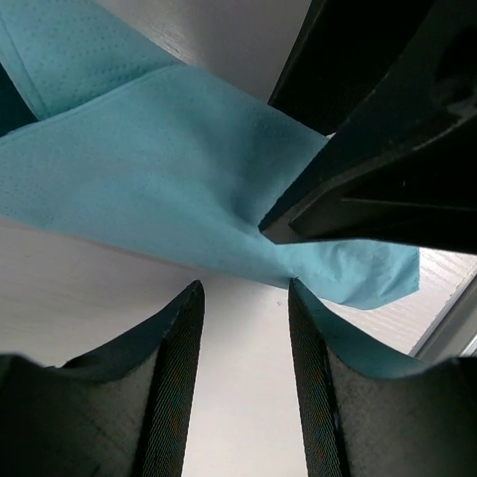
<question>Please say if the napkin at (156,169) is on the left or right of the tool.</question>
<answer>left</answer>
<question>What's the along-axis gap between the gripper tips and the napkin at (156,169)?</question>
<answer>0.9 cm</answer>
